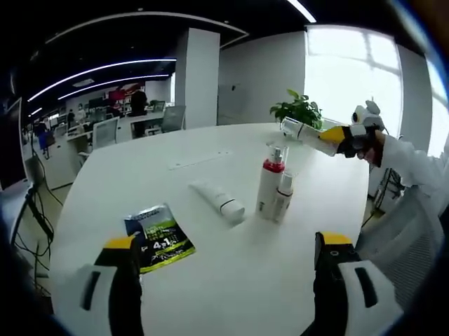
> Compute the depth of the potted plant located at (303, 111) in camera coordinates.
84.9 centimetres.
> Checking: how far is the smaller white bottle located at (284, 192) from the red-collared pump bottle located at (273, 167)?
5.2 centimetres.
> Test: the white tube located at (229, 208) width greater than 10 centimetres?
No.
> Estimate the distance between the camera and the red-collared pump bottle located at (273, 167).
26.0 centimetres.
